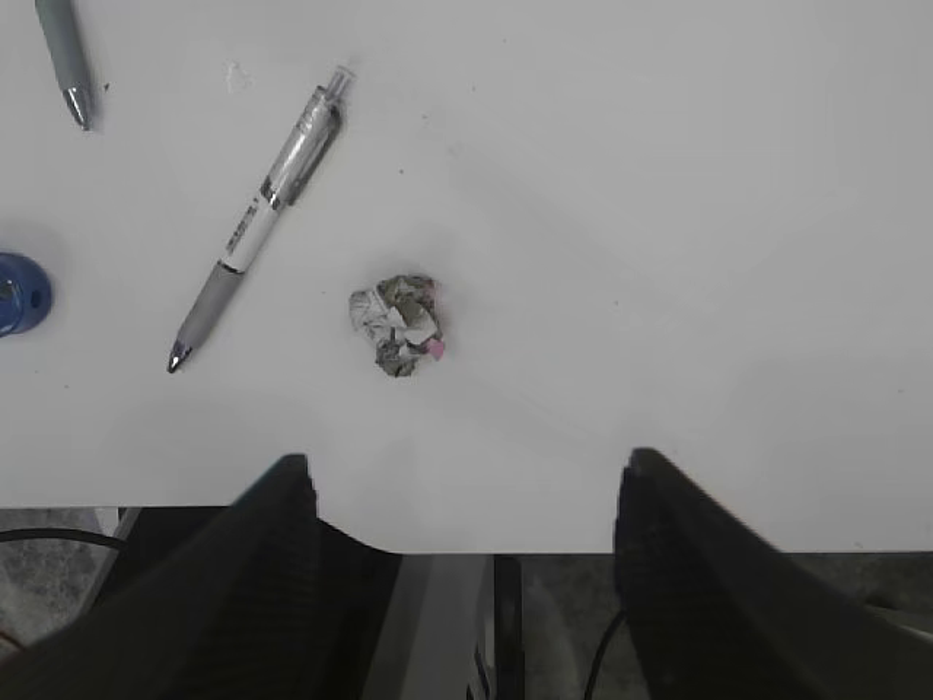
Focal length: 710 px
> Which side would I find the grey pen at <315, 130> on relative to my fingers, left or right?
left
> Work out how far the gripper fingertips are from the blue pencil sharpener at <24, 280>. Answer in centimetres.
26.8
> My hand camera: how far up or down to the grey pen at <315, 130> from my aim, in centimetres?
up: 2.3
> Tell me the distance from the camera to the grey pen at <315, 130>. Answer in centimetres.
29.3
